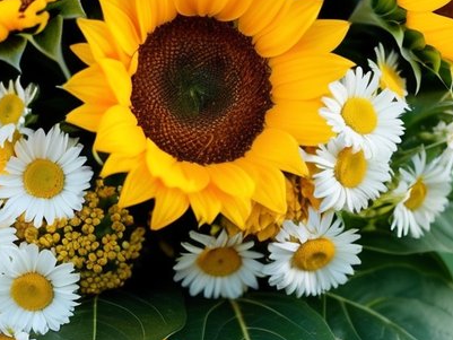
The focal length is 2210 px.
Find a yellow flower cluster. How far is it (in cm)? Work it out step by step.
Pixel: (94, 240)
Edge pixels: (18, 223), (139, 252)
Span in the image = √((139 − 18)² + (252 − 223)²) = 124 px
Real span ≈ 5.0 cm
Distance = focal length × real span / span in the image = 2210 × 5.0 / 124 = 89.1 cm
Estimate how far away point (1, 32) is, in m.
0.857
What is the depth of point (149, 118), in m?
0.883
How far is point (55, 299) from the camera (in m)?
0.887
